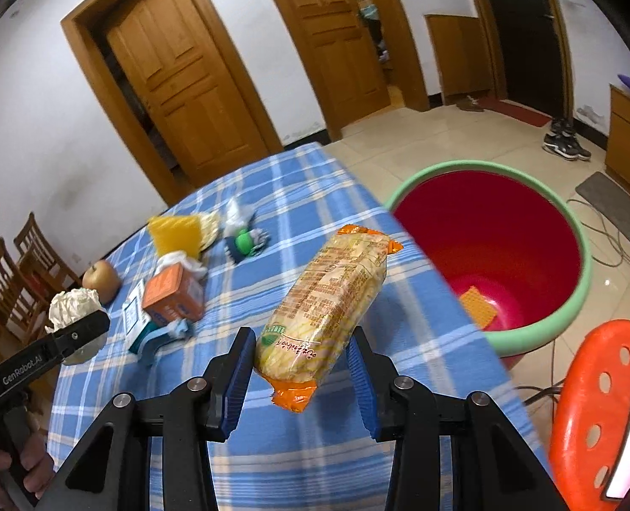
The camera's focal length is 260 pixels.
Order the snack packet located at (325,310) and the orange box located at (173,298) by distance to the camera: which is closest? -> the snack packet
Where along the depth axis is the spot at pixel (476,266), counting from the camera? -> approx. 388 millimeters
Please determine how far apart the orange box located at (173,298) and the spot at pixel (476,266) are. -> approx. 442 millimeters
From where the camera sits, does the spot at pixel (329,460) lie nearer than the spot at pixel (450,136)? (Y/N) -> Y
Give me the range from the camera to the spot at pixel (140,166). -> approx. 1503 millimeters
I need to know: is the spot at pixel (390,459) nearer the camera than the spot at pixel (438,298) is? (Y/N) -> Y
Looking at this photo, what's the depth of the spot at pixel (192,69)? -> approx. 1434 millimeters
